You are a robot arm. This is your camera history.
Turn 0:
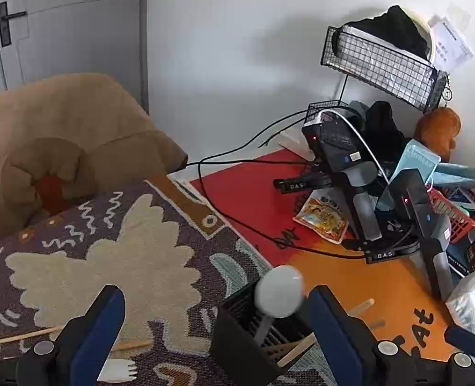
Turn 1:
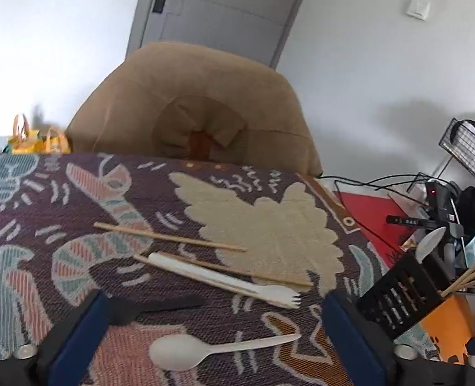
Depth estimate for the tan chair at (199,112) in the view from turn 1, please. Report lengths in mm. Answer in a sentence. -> Its depth is about 615 millimeters.
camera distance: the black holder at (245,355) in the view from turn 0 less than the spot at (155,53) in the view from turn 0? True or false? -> True.
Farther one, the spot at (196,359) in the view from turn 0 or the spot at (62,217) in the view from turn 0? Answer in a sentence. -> It would be the spot at (62,217) in the view from turn 0.
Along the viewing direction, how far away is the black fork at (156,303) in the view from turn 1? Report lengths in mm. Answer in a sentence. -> The camera is 256 millimeters from the black fork at (156,303) in the view from turn 1.
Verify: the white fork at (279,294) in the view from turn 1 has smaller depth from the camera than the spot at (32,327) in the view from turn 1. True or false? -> False.
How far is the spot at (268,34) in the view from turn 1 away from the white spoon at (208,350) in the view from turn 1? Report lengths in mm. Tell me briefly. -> Just about 1694 millimeters.
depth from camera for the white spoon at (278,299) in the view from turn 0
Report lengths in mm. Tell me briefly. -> Roughly 191 millimeters.
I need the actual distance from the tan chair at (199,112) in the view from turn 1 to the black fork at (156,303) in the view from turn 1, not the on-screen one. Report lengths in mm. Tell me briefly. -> Around 459 millimeters, point to point.
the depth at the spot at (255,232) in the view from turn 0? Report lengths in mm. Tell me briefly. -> Maybe 435 millimeters.
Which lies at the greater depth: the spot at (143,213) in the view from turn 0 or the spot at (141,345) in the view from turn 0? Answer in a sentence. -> The spot at (143,213) in the view from turn 0, it's more distant.
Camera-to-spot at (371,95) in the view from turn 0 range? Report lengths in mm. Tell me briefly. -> 643 millimeters.
